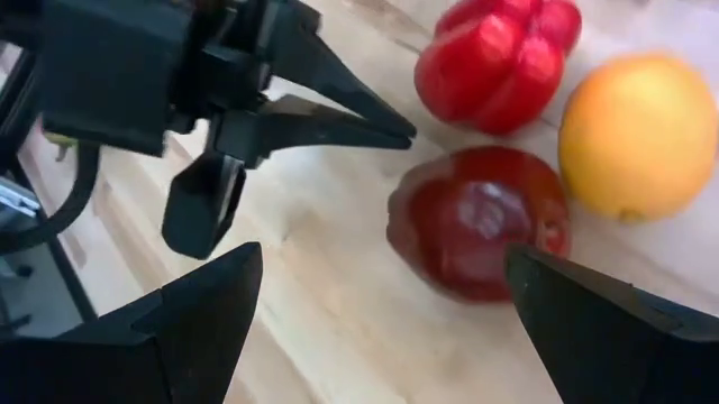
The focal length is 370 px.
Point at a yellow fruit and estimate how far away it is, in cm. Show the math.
Pixel: (640, 121)
Edges: (638, 55), (638, 220)
Apparent size = 220 - 55 = 165 px
True size ≈ 6.8 cm
Distance from the camera = focal length × true size / apparent size = 370 × 6.8 / 165 = 15.2 cm
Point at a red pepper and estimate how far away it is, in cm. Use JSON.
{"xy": [490, 65], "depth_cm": 15.6}
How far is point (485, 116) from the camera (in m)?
0.185
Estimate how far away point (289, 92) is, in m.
0.294
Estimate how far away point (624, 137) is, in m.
0.144
